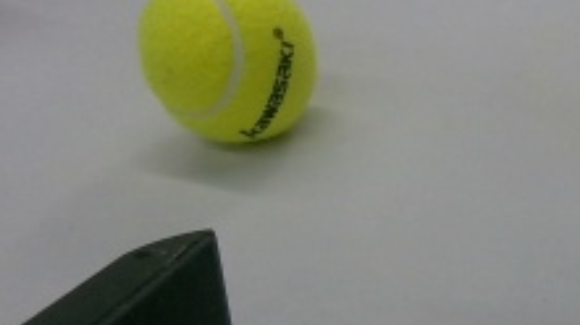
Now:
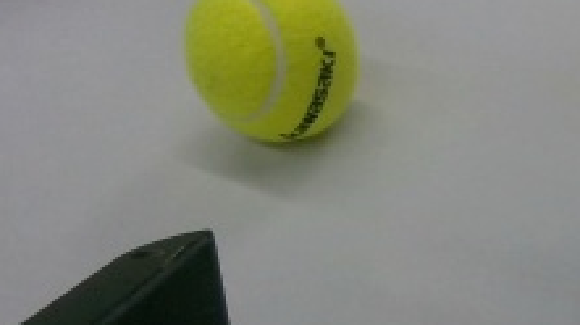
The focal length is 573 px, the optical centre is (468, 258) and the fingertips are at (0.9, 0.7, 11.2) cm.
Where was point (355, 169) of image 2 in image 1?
[319, 164]
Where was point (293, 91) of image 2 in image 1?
[252, 81]
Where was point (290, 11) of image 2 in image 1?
[246, 2]
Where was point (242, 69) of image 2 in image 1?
[200, 58]
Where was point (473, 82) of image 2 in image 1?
[431, 86]
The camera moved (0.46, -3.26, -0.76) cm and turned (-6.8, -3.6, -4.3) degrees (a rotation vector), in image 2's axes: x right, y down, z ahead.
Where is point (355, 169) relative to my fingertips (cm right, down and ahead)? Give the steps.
In image 1: (319, 164)
Lens distortion: small
With the camera's turn undone = (319, 164) rotated by (6.8, 3.6, 4.3) degrees = (363, 84)
Disparity in y = 84 − 169 = -85 px
Pixels from centre = 84 − 258 = -174 px
Depth = (focal length × move down − pixels from centre × move ahead) / disparity = (573 × (-3.26) − (-174) × (-0.76)) / (-85) = (-1867.98 − 132.24) / (-85) = -2000.22 / (-85) = 23.5 cm
Right of the camera = (x − centre x) × depth / focal length = (355 − 468) × 23.5 / 573 = -4.6 cm
Down from the camera = (y − centre y) × depth / focal length = (169 − 258) × 23.5 / 573 = -3.7 cm
From the fingertips = (right, down, depth) − fingertips = (-4.6, -3.7, 23.5) − (0.9, 0.7, 11.2) = (-5.5, -4.4, 12.3) cm
Between the fingers? no
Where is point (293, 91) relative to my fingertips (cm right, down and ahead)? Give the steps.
In image 1: (252, 81)
Lens distortion: small
With the camera's turn undone = (252, 81) rotated by (6.8, 3.6, 4.3) degrees = (300, -7)
Disparity in y = -7 − 91 = -98 px
Pixels from centre = -7 − 258 = -265 px
Depth = (focal length × move down − pixels from centre × move ahead) / disparity = (573 × (-3.26) − (-265) × (-0.76)) / (-98) = (-1867.98 − 201.4) / (-98) = -2069.38 / (-98) = 21.1 cm
Right of the camera = (x − centre x) × depth / focal length = (293 − 468) × 21.1 / 573 = -6.4 cm
Down from the camera = (y − centre y) × depth / focal length = (91 − 258) × 21.1 / 573 = -6.1 cm
From the fingertips = (right, down, depth) − fingertips = (-6.4, -6.1, 21.1) − (0.9, 0.7, 11.2) = (-7.3, -6.8, 9.9) cm
Between the fingers? no
